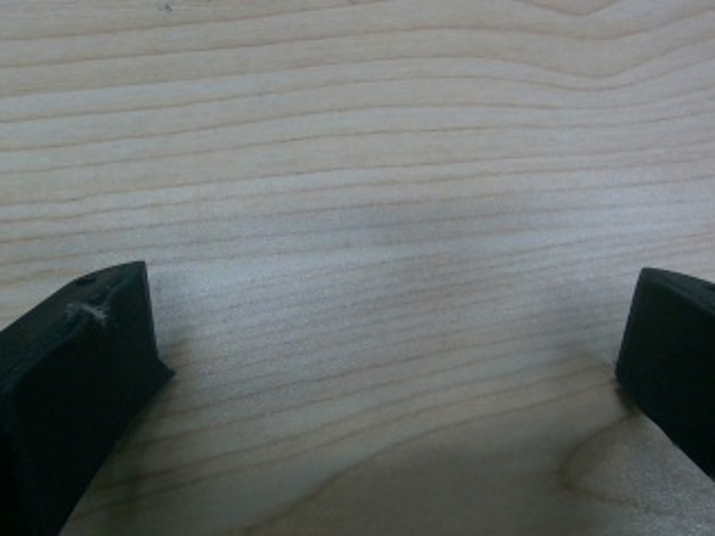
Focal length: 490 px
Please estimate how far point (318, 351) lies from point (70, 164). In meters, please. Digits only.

0.079

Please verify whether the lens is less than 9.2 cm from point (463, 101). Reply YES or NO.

NO

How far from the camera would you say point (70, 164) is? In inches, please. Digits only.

4.6

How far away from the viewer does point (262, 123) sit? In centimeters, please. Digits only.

12.5

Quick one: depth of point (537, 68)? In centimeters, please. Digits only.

13.6

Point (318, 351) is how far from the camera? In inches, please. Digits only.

3.9

